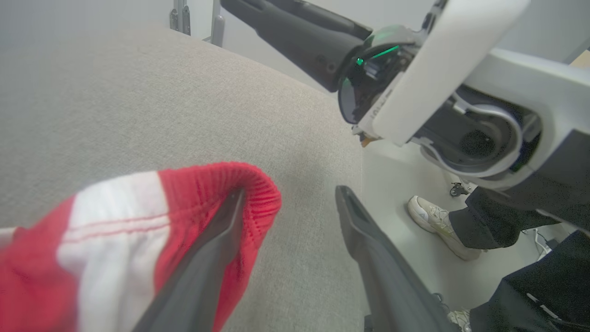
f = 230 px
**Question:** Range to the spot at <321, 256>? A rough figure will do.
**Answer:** Around 202 mm

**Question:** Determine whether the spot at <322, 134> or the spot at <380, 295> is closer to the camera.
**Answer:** The spot at <380, 295>

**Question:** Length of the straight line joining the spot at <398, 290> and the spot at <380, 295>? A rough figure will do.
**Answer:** Around 6 mm

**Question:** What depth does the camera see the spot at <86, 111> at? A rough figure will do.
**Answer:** Around 192 mm

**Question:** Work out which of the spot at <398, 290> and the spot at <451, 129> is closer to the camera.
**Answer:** The spot at <398, 290>

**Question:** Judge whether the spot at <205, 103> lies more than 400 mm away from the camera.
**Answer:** No

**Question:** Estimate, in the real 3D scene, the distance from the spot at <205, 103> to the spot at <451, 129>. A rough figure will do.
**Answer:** Around 248 mm

